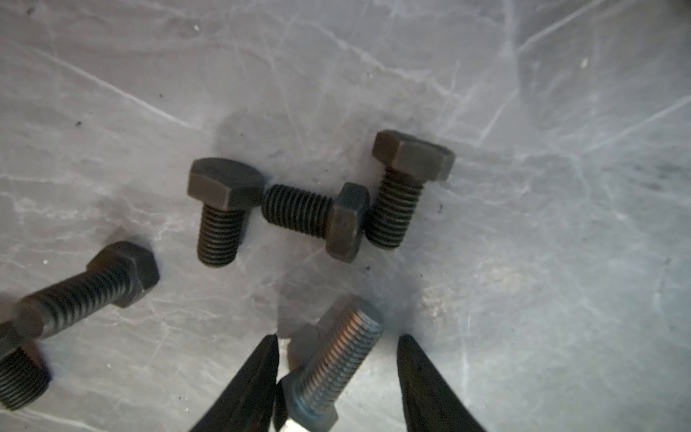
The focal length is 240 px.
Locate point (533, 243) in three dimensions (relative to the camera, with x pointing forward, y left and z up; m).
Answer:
(0.087, -0.070, -0.011)

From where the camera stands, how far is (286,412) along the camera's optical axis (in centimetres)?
8.3

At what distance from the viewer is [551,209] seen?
0.277 ft

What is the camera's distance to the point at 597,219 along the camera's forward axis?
0.275ft

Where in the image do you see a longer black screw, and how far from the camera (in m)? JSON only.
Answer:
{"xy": [89, 288], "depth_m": 0.081}

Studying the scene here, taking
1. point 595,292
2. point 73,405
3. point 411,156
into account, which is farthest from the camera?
point 73,405

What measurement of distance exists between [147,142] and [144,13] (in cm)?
4.1

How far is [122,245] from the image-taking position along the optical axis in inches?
3.81

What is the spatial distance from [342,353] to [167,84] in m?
0.11

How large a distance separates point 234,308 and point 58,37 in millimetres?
115

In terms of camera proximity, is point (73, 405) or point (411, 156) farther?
point (73, 405)

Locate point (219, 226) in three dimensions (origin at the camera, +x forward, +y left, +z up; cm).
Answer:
(8.0, 3.9, -0.5)

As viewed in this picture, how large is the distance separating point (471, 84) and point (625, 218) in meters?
0.07

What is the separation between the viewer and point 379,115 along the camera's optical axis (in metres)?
0.08

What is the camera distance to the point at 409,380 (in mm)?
80

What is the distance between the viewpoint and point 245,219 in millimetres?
95

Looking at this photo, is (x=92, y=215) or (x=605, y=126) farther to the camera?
(x=92, y=215)

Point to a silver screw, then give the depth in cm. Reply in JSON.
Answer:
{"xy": [337, 363], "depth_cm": 8.6}

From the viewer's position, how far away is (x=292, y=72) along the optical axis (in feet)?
0.28
